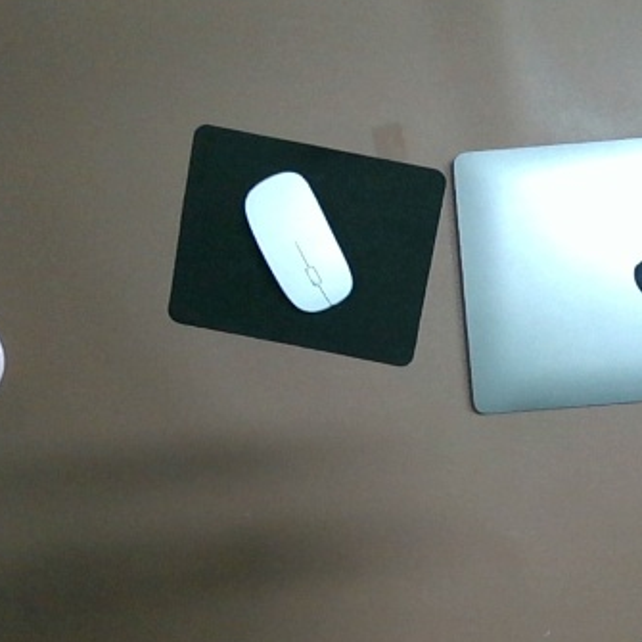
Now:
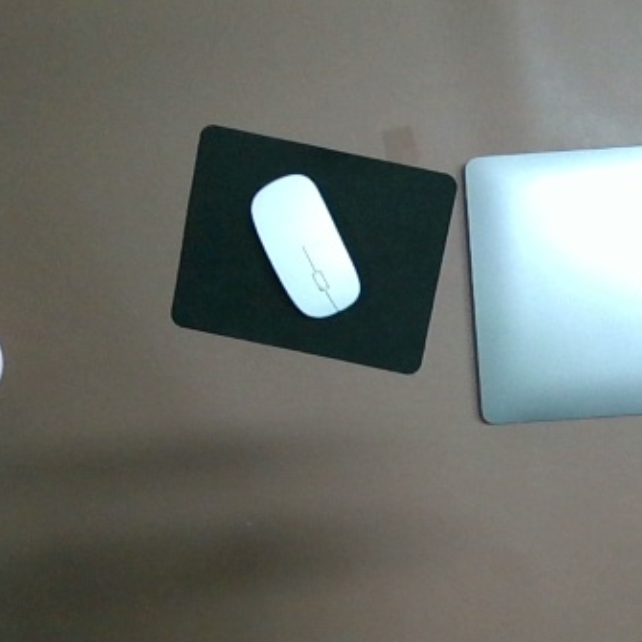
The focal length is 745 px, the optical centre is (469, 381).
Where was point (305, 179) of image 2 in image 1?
[297, 176]
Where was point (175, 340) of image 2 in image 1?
[173, 336]
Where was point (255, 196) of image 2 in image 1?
[249, 193]
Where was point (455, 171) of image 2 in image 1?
[443, 166]
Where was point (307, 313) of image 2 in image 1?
[301, 307]
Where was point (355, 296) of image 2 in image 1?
[348, 290]
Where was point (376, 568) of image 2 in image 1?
[373, 557]
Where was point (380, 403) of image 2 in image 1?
[374, 395]
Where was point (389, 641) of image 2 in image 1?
[387, 628]
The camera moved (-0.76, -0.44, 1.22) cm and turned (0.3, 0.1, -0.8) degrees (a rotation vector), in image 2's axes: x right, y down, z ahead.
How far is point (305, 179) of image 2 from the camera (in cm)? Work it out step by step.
Match in image 1: (297, 176)
Lens distortion: small
Corrected for the turn = (297, 176) rotated by (-0.3, -0.1, 0.8) degrees = (299, 178)
Parallax in x = 299 - 305 = -6 px, too small to triangulate
Depth by eye ≈ 57.4 cm
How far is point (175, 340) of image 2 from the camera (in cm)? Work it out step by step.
Match in image 1: (173, 336)
Lens distortion: small
Corrected for the turn = (173, 336) rotated by (-0.3, -0.1, 0.8) degrees = (172, 336)
Parallax in y = 336 - 340 = -4 px, too small to triangulate
Depth by eye ≈ 60.1 cm
